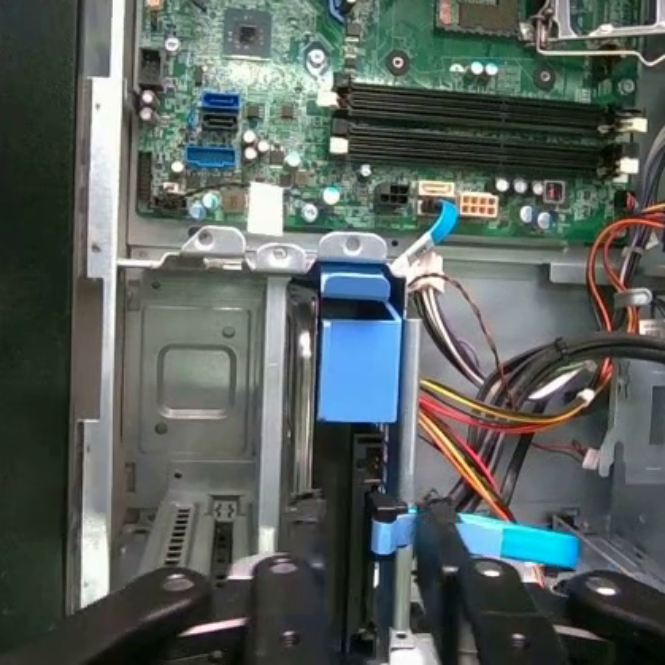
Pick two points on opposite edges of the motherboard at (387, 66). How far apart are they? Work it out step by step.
Actual size ≈ 24.4 cm
Edge pixels: (136, 58), (636, 74)
Apparent size = sqrt((636 - 136)^2 + (74 - 58)^2) = 500 px
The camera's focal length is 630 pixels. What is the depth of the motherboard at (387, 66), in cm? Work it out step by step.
Depth = focal length * actual size / apparent size = 630 * 24.4 / 500 = 30.7 cm
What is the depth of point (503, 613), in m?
0.10
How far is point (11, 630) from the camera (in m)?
0.14
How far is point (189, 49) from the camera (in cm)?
28.8
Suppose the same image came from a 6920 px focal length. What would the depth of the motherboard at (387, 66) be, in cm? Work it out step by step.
Depth = focal length * actual size / apparent size = 6920 * 24.4 / 500 = 337.7 cm
